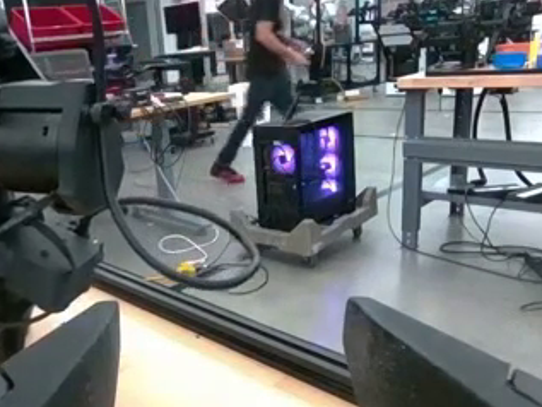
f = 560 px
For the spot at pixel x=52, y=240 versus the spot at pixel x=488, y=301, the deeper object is the spot at pixel x=488, y=301.
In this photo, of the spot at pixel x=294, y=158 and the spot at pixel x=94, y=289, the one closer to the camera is the spot at pixel x=94, y=289.
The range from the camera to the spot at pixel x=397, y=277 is 2.44 m.
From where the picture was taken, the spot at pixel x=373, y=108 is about 4.85 m away.
